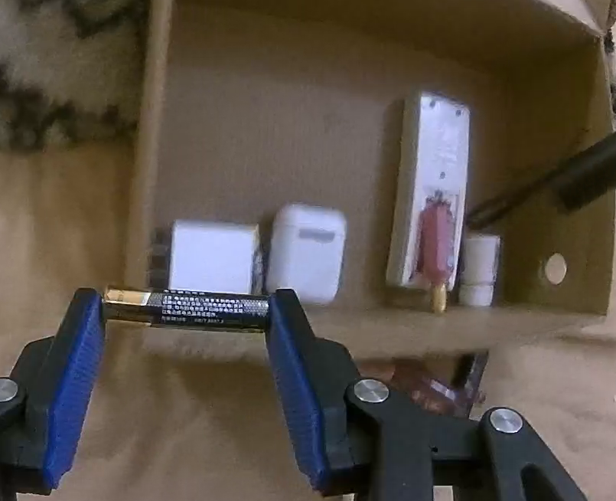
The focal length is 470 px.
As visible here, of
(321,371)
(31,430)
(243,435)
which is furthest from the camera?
(243,435)

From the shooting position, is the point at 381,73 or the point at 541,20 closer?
the point at 541,20

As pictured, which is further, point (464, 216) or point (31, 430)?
point (464, 216)

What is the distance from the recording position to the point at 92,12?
0.626ft

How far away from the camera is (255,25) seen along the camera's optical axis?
0.26 m

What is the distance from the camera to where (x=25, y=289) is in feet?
0.68

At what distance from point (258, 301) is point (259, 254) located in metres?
0.14

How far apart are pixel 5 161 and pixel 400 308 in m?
0.25

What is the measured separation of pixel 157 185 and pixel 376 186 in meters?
0.13

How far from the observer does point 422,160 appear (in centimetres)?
28.0

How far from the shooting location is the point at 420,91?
0.916 ft

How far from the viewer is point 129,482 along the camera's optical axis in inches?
8.07

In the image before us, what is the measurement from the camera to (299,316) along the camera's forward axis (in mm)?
110

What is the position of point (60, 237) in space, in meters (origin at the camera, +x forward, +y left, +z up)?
(0.221, 0.127, 0.004)

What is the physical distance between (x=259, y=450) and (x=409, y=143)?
197 mm

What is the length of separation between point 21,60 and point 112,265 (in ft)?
0.38

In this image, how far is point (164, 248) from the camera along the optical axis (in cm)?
23.5

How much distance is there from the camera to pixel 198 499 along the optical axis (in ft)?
0.71

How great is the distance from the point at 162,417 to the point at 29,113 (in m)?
0.18

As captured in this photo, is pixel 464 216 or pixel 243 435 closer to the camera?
pixel 243 435

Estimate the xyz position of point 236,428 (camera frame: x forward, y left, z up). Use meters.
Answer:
(0.234, 0.033, -0.094)

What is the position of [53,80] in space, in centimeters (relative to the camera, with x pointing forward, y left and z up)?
(19.6, 12.3, 8.3)

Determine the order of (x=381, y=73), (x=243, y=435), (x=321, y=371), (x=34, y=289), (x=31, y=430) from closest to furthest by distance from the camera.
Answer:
1. (x=31, y=430)
2. (x=321, y=371)
3. (x=34, y=289)
4. (x=243, y=435)
5. (x=381, y=73)
